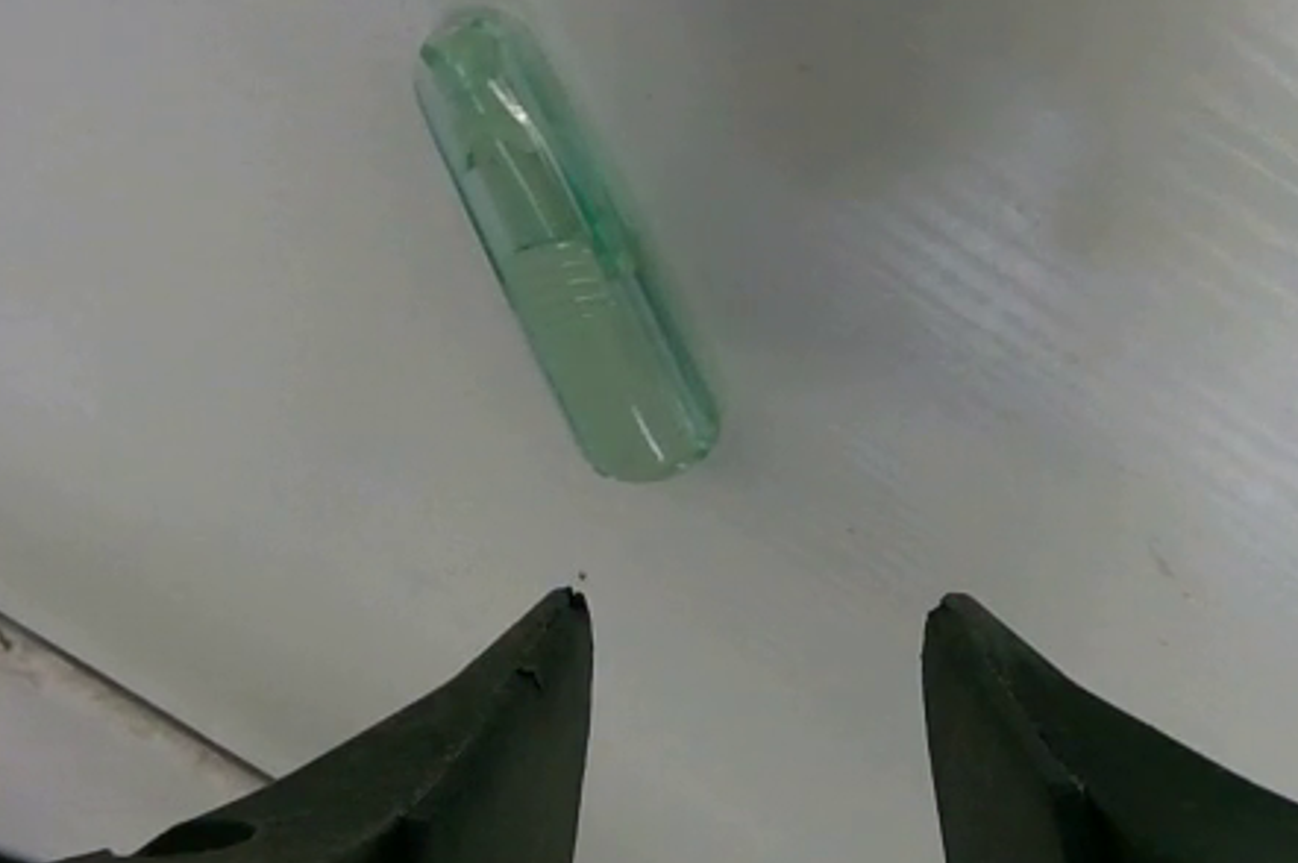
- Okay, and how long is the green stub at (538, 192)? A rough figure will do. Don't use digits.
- three inches
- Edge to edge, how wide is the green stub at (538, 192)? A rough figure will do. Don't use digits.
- one inch
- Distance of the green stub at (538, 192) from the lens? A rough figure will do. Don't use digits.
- seven inches
